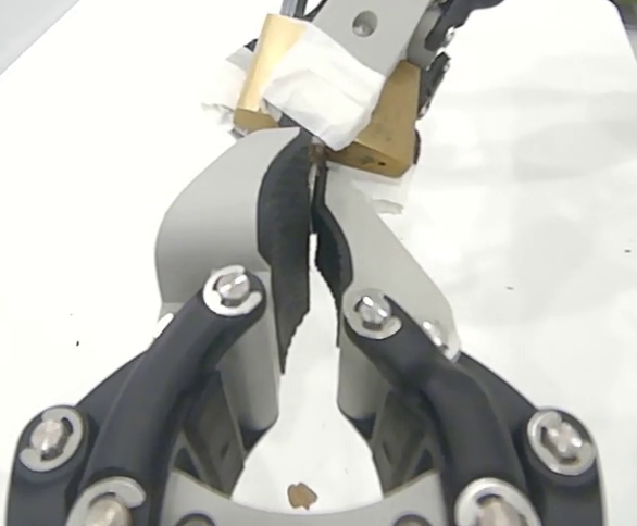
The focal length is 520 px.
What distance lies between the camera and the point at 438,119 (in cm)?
42.7

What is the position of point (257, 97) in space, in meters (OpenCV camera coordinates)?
(-0.014, -0.038, 0.115)

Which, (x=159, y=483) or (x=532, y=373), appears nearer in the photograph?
(x=159, y=483)

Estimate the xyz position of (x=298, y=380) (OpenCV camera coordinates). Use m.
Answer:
(-0.011, 0.064, 0.301)

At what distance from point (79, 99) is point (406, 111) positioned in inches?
15.40

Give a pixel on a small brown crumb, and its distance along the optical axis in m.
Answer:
[301, 495], 0.268 m

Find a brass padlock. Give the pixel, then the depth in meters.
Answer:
(389, 125), 0.125 meters

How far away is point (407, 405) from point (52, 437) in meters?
0.050

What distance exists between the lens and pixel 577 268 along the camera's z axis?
1.132 ft

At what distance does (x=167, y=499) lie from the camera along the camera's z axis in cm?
6.8

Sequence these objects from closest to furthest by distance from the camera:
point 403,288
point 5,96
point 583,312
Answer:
point 403,288, point 583,312, point 5,96

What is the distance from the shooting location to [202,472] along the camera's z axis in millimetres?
83

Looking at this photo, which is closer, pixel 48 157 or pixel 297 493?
pixel 297 493

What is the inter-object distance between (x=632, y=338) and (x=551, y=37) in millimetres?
337

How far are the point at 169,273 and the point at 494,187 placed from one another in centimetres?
33.3

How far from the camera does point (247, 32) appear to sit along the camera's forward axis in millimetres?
496

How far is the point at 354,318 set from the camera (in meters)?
0.087

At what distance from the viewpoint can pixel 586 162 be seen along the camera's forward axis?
402 mm

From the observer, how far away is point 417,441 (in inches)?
3.13
